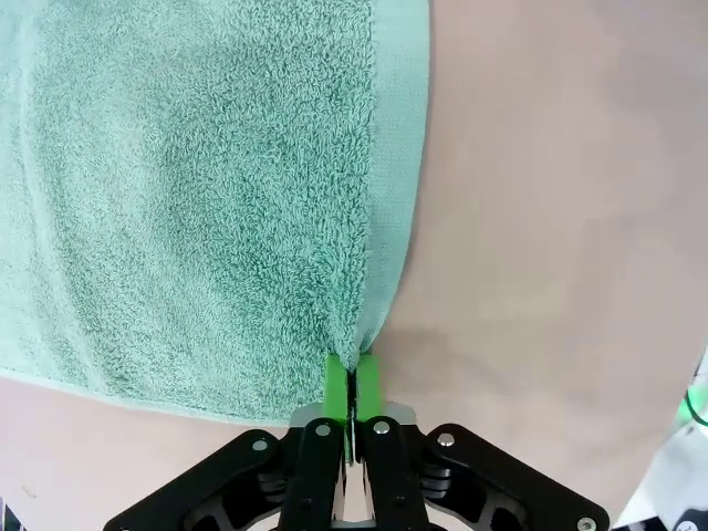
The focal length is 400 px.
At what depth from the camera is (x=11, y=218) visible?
0.148m

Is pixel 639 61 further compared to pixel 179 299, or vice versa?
pixel 179 299

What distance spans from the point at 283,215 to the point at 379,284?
4.2cm

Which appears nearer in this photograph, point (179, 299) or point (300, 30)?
point (300, 30)

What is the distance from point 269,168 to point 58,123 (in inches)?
3.96

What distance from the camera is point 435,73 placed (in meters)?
0.118

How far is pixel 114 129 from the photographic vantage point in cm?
13.1

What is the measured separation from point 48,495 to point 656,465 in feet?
2.022

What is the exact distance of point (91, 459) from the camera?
207 mm

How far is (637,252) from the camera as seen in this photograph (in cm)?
13.2

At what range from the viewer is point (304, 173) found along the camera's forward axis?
0.436ft

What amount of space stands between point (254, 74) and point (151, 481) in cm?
23.3

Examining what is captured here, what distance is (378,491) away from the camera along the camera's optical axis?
0.264 ft

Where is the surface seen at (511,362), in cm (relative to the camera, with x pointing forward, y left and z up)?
(15.3, -6.5, -3.6)

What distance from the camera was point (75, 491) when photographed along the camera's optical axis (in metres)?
0.228

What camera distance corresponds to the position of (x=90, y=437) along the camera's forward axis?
198 mm

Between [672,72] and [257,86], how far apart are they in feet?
0.518

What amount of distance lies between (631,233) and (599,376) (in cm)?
6.6

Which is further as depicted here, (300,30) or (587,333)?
(587,333)

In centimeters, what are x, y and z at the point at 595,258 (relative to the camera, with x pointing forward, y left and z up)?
(13.5, -9.4, 0.6)

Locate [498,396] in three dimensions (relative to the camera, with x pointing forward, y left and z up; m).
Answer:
(0.160, -0.063, -0.053)
